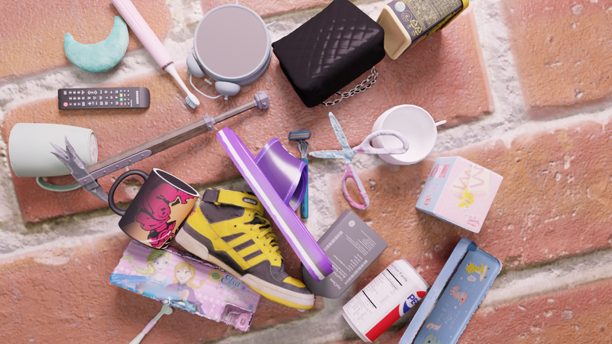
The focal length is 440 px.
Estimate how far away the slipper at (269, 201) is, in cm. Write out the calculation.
Edge pixels: (221, 129), (326, 275)
Actual size across the line of sight: about 27.0 cm
Size in pixels = sqrt((326 - 221)^2 + (275 - 129)^2) = 180 px
Distance = focal length * actual size / size in pixels = 440 * 27.0 / 180 = 66.0 cm
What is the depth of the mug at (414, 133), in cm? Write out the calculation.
Edge pixels: (374, 123), (445, 123)
Actual size across the line of sight: about 11.3 cm
Size in pixels = 445 - 374 = 71 px
Distance = focal length * actual size / size in pixels = 440 * 11.3 / 71 = 70.0 cm
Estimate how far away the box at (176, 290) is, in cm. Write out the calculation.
Edge pixels: (120, 258), (256, 308)
Actual size across the line of sight: about 22.7 cm
Size in pixels = sqrt((256 - 120)^2 + (308 - 258)^2) = 145 px
Distance = focal length * actual size / size in pixels = 440 * 22.7 / 145 = 68.9 cm
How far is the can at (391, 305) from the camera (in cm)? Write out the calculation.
Edge pixels: (352, 329), (417, 272)
Actual size across the line of sight: about 13.8 cm
Size in pixels = sqrt((417 - 352)^2 + (329 - 272)^2) = 86 px
Distance = focal length * actual size / size in pixels = 440 * 13.8 / 86 = 70.6 cm
